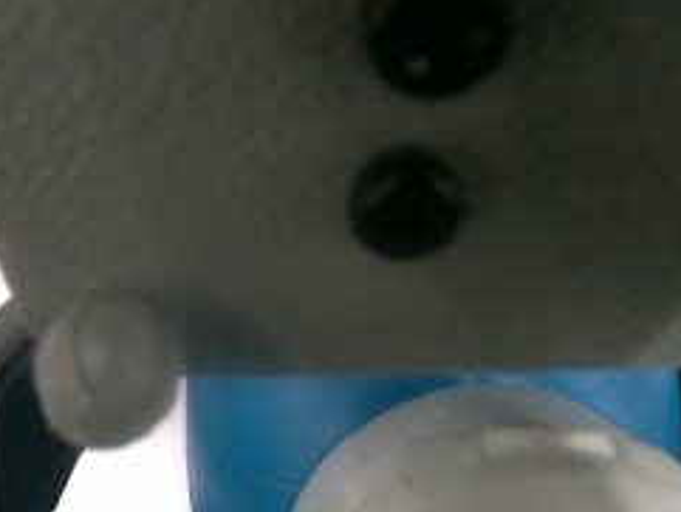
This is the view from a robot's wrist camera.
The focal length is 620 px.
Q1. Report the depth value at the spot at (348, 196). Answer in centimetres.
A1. 5.0 centimetres.

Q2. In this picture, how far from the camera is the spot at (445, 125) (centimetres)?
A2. 4.7 centimetres.

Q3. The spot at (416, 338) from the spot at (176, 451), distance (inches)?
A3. 11.0 inches.

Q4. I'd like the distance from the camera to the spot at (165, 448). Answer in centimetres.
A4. 30.8 centimetres.

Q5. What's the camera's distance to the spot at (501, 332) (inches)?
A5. 2.5 inches.

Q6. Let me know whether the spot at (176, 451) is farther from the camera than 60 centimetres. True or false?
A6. False.

